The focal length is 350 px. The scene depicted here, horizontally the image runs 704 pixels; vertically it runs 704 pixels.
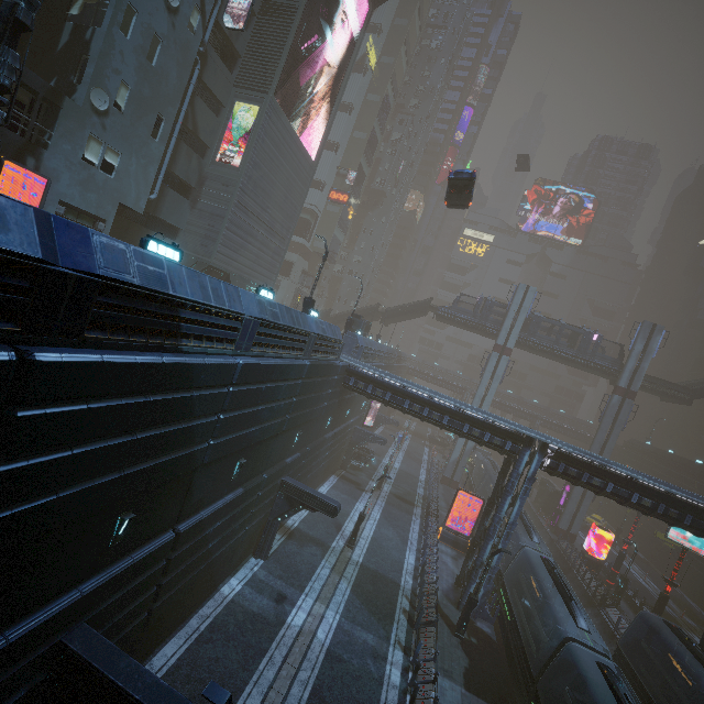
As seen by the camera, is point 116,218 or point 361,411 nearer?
point 116,218

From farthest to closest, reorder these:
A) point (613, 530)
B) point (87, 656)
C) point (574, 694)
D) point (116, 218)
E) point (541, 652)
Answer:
point (613, 530) > point (116, 218) > point (541, 652) > point (574, 694) > point (87, 656)

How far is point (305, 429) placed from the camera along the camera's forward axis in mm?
21359

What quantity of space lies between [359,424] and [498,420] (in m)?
19.4

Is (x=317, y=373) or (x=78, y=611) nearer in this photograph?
(x=78, y=611)

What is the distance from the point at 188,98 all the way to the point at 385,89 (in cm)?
4502

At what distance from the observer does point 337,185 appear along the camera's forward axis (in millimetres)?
55500

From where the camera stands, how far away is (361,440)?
122ft

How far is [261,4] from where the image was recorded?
79.8ft

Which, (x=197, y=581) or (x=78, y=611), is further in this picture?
(x=197, y=581)

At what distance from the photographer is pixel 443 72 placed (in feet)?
228

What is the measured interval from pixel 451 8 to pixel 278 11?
68787 millimetres

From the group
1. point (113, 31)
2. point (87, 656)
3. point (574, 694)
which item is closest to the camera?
point (87, 656)

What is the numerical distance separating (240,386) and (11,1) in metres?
14.4

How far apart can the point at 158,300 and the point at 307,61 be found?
209ft

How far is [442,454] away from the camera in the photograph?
5872cm

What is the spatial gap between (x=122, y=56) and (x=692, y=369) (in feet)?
314

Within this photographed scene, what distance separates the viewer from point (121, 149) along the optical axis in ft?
58.4

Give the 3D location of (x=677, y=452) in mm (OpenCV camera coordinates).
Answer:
(64063, 19837, 69375)

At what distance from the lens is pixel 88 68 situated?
15.6 m

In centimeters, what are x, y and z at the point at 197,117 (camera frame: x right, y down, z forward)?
(-1004, -1526, 2288)

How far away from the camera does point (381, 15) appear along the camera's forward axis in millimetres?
51719

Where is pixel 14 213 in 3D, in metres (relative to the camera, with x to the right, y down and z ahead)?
(-5.16, -2.11, 5.38)
